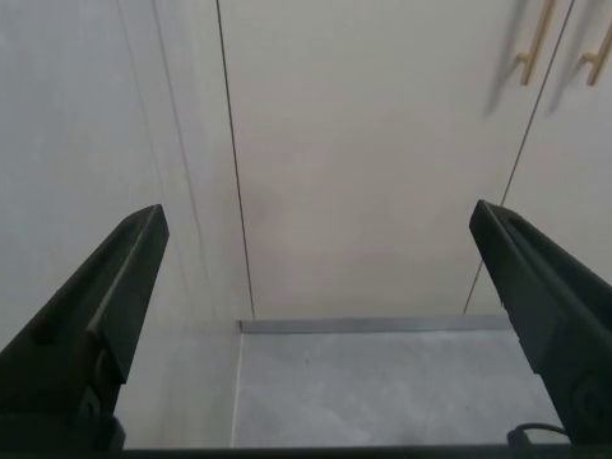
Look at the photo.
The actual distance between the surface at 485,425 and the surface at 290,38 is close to 695 millimeters.
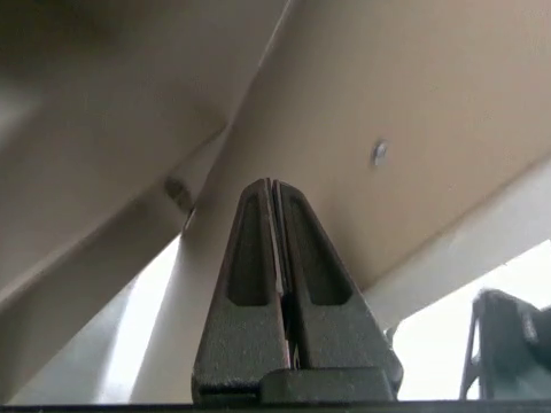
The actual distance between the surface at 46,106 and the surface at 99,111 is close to 53 millimeters.
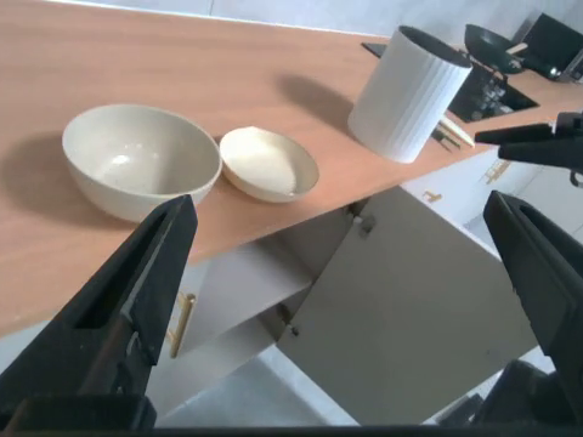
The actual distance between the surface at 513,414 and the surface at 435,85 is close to 503 millimeters.
